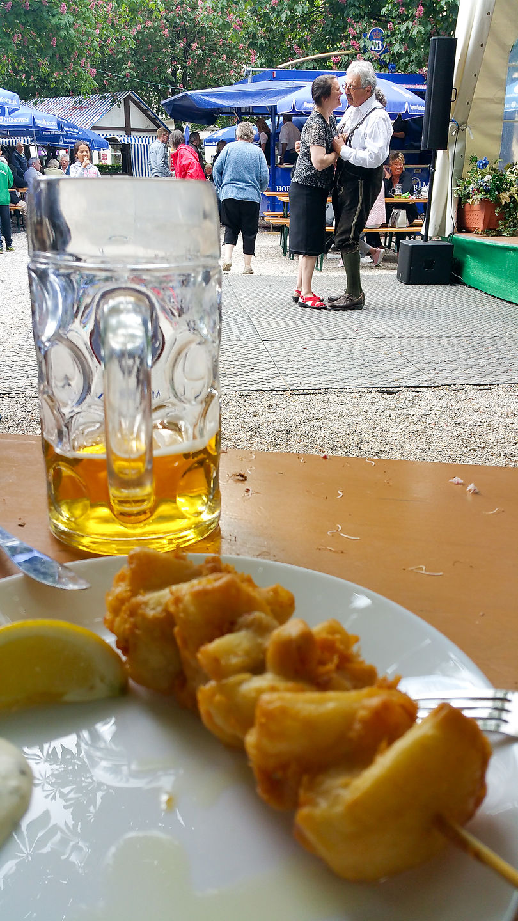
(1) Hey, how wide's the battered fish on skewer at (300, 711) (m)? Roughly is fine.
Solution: 0.07 metres
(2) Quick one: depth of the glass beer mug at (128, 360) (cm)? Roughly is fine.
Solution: Looks like 47 centimetres.
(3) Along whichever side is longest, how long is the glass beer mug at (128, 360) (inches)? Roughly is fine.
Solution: Somewhere around 7 inches.
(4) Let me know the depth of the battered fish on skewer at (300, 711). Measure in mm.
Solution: The battered fish on skewer at (300, 711) sits about 419 millimetres away.
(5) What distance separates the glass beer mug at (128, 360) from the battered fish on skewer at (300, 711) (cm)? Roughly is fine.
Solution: It's about 17 centimetres.
